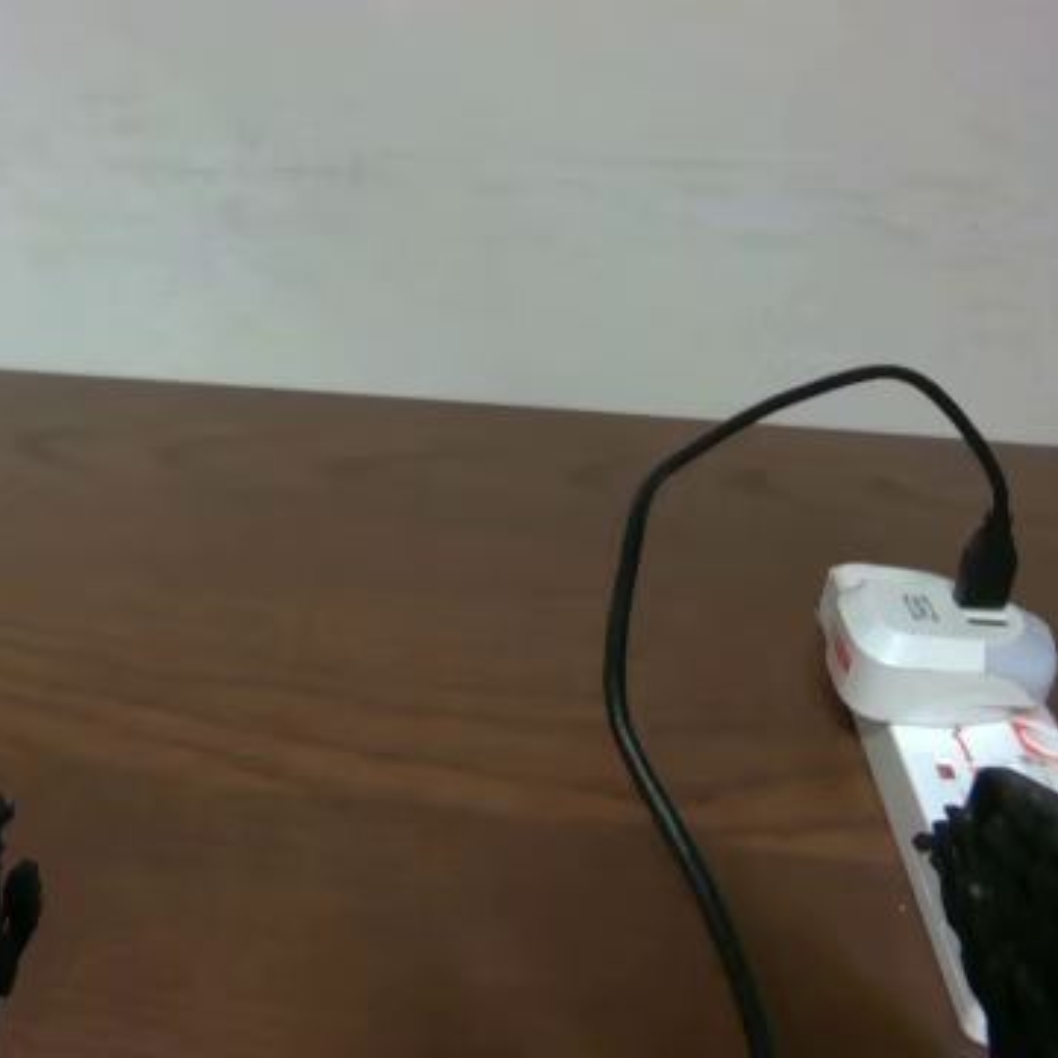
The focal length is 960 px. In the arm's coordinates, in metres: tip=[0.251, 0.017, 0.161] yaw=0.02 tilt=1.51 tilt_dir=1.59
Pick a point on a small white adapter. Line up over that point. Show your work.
Small white adapter: pixel (941, 671)
Where the gripper would land: below the picture
Gap right in the picture ≈ 0.166 m
Gap up in the picture ≈ 0.198 m
Picture right, in the arm's axes = (cos(yaw), sin(yaw)) = (cos(0.02), sin(0.02)) = (1.000, 0.020)
Picture up, in the arm's axes = (-sin(yaw), cos(yaw)) = (-0.020, 1.000)
Move = gap right × picture right + gap up × picture up = 0.166 × (1.000, 0.020) + 0.198 × (-0.020, 1.000) = (0.162, 0.201) m
Goal = tip + move = (0.251, 0.017) + (0.162, 0.201) = (0.413, 0.218) m
Distance to move = √(0.162² + 0.201²) = 0.258 m
Lined up to begin with (within 0.02 m)? 0.258 ≥ 0.02, so no
